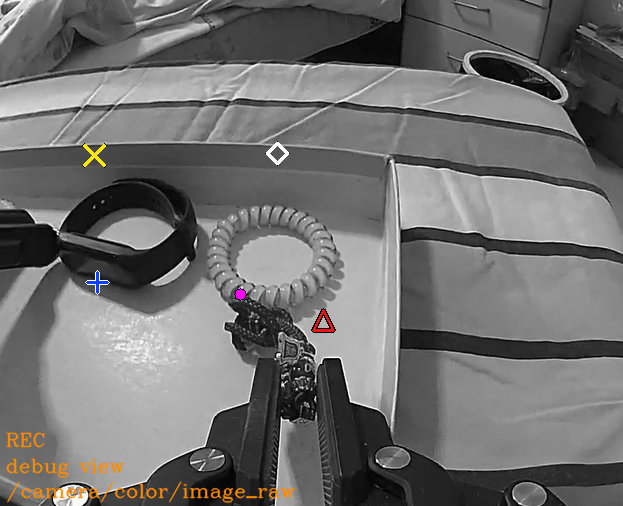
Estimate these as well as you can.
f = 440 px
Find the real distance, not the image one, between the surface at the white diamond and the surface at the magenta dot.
6.2 cm
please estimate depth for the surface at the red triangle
16.1 cm
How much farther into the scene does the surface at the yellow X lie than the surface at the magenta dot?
3.3 cm
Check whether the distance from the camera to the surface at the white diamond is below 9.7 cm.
no
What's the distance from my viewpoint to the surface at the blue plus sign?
17.4 cm
